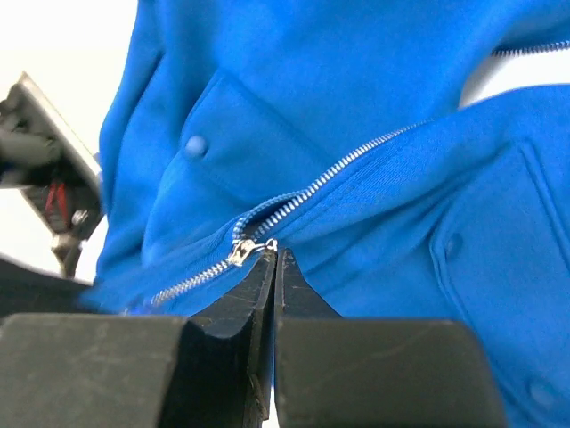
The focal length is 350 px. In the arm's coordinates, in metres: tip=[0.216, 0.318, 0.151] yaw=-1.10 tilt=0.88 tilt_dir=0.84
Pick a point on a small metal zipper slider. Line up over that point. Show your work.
Small metal zipper slider: at (246, 247)
Going straight down, the gripper lands at: (331, 235)
Gap right in the picture: about -0.016 m
Gap up in the picture: about 0.002 m
Picture right, in the arm's axes = (cos(yaw), sin(yaw)) = (cos(-1.10), sin(-1.10)) = (0.454, -0.891)
Picture up, in the arm's axes = (-sin(yaw), cos(yaw)) = (0.891, 0.454)
Move = gap right * picture right + gap up * picture up = -0.016 * (0.454, -0.891) + 0.002 * (0.891, 0.454) = (-0.005, 0.015) m
New position = tip + move = (0.216, 0.318) + (-0.005, 0.015) = (0.211, 0.333) m
Length of the move = sqrt((-0.005)^2 + 0.015^2) = 0.016 m
Lined up before moving (within 0.02 m)? 0.016 < 0.02, so yes
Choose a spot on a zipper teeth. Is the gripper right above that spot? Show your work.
Zipper teeth: at (513, 53)
Going straight down, the gripper lands at: (331, 235)
Gap right in the picture: about 0.101 m
Gap up in the picture: about 0.113 m
Picture right, in the arm's axes = (cos(yaw), sin(yaw)) = (cos(-1.10), sin(-1.10)) = (0.454, -0.891)
Picture up, in the arm's axes = (-sin(yaw), cos(yaw)) = (0.891, 0.454)
Move = gap right * picture right + gap up * picture up = 0.101 * (0.454, -0.891) + 0.113 * (0.891, 0.454) = (0.147, -0.039) m
New position = tip + move = (0.216, 0.318) + (0.147, -0.039) = (0.363, 0.279) m
Length of the move = sqrt(0.147^2 + (-0.039)^2) = 0.152 m
Lined up (within 0.02 m)? 0.152 >= 0.02, so no
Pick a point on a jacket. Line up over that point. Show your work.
Jacket: at (301, 124)
Going straight down, the gripper lands at: (331, 235)
Gap right in the picture: about -0.032 m
Gap up in the picture: about 0.074 m
Picture right, in the arm's axes = (cos(yaw), sin(yaw)) = (cos(-1.10), sin(-1.10)) = (0.454, -0.891)
Picture up, in the arm's axes = (-sin(yaw), cos(yaw)) = (0.891, 0.454)
Move = gap right * picture right + gap up * picture up = -0.032 * (0.454, -0.891) + 0.074 * (0.891, 0.454) = (0.051, 0.062) m
New position = tip + move = (0.216, 0.318) + (0.051, 0.062) = (0.267, 0.380) m
Length of the move = sqrt(0.051^2 + 0.062^2) = 0.080 m
Lined up before moving (within 0.02 m)? 0.080 >= 0.02, so no
